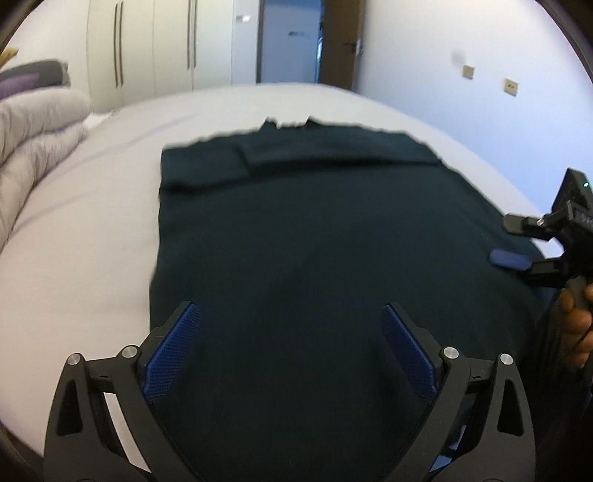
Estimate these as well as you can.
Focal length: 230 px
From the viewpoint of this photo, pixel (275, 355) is 12.5 cm away.
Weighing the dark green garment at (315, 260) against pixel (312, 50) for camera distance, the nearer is the dark green garment at (315, 260).
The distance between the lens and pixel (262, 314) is 14.2 cm.
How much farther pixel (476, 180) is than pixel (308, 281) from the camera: 18.0 cm.
